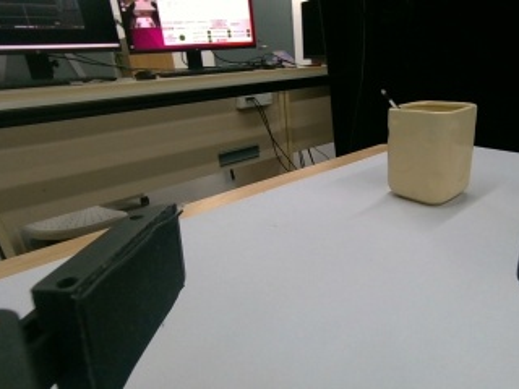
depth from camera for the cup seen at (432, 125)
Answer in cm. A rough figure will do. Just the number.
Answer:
38
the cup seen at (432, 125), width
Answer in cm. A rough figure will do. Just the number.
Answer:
10
